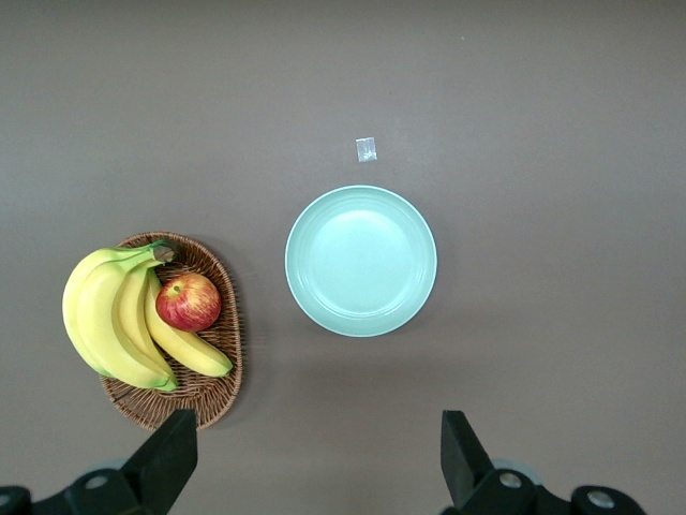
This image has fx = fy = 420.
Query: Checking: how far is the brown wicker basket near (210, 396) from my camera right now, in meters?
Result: About 0.582 m
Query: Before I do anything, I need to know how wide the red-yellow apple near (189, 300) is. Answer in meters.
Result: About 0.074 m
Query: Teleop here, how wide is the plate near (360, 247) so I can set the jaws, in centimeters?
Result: About 19.6 cm
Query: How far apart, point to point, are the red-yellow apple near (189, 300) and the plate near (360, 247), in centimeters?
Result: About 22.8 cm
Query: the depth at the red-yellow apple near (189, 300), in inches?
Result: About 20.1 in
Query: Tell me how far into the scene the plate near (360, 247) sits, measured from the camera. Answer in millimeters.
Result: About 556 mm
